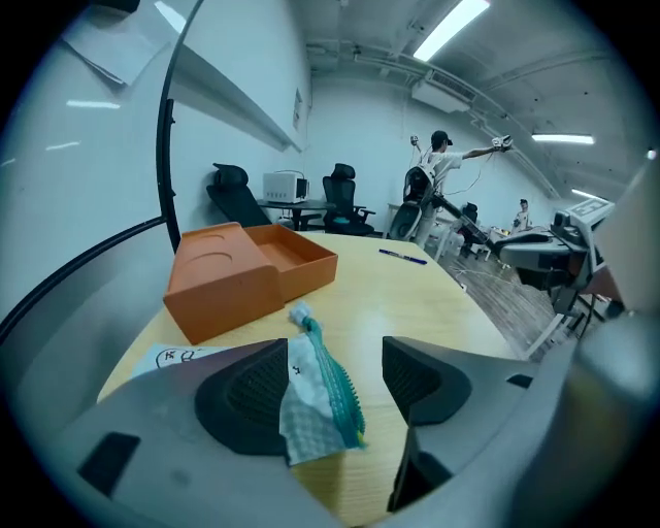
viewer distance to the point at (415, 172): 5 feet
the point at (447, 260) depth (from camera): 8 feet
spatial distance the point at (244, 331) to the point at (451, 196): 13 feet
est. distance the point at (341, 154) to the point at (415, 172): 5 feet
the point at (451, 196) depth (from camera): 9 feet
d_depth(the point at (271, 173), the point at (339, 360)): 3 feet
